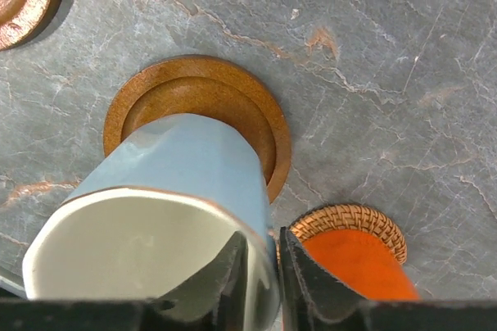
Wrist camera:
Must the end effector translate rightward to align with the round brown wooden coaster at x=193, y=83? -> No
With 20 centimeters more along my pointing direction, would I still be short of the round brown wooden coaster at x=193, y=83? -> No
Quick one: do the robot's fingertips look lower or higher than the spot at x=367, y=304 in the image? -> Higher
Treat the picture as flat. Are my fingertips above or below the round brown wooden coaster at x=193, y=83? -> Below
